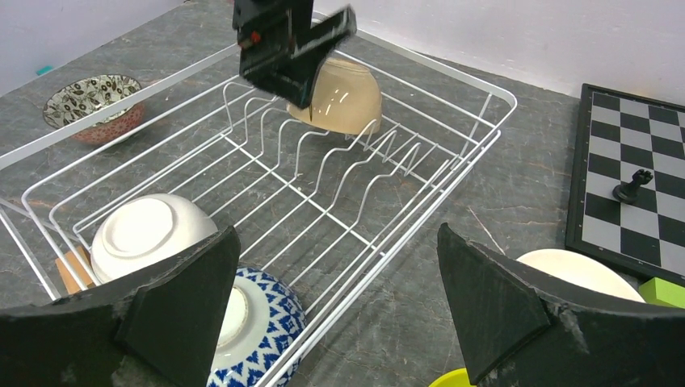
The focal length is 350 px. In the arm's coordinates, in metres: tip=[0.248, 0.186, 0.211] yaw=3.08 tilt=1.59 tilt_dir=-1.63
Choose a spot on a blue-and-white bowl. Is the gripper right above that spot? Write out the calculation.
Blue-and-white bowl: pixel (265, 322)
Going straight down, the gripper lands at: (340, 362)
Gap right in the picture: about -0.055 m
Gap up in the picture: about 0.008 m
Picture right, in the arm's axes = (cos(yaw), sin(yaw)) = (cos(3.08), sin(3.08)) = (-0.998, 0.062)
Picture up, in the arm's axes = (-sin(yaw), cos(yaw)) = (-0.062, -0.998)
Move = gap right * picture right + gap up * picture up = -0.055 * (-0.998, 0.062) + 0.008 * (-0.062, -0.998) = (0.054, -0.011) m
Target = tip + move = (0.248, 0.186) + (0.054, -0.011) = (0.302, 0.175) m
Distance to move = sqrt(0.054^2 + (-0.011)^2) = 0.055 m
Lined up (within 0.02 m)? 0.055 >= 0.02, so no
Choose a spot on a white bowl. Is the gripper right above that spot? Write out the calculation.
White bowl: pixel (157, 225)
Going straight down, the gripper lands at: (340, 362)
Gap right in the picture: about -0.157 m
Gap up in the picture: about 0.089 m
Picture right, in the arm's axes = (cos(yaw), sin(yaw)) = (cos(3.08), sin(3.08)) = (-0.998, 0.062)
Picture up, in the arm's axes = (-sin(yaw), cos(yaw)) = (-0.062, -0.998)
Move = gap right * picture right + gap up * picture up = -0.157 * (-0.998, 0.062) + 0.089 * (-0.062, -0.998) = (0.151, -0.099) m
Target = tip + move = (0.248, 0.186) + (0.151, -0.099) = (0.399, 0.087) m
Distance to move = sqrt(0.151^2 + (-0.099)^2) = 0.181 m
Lined up (within 0.02 m)? 0.181 >= 0.02, so no
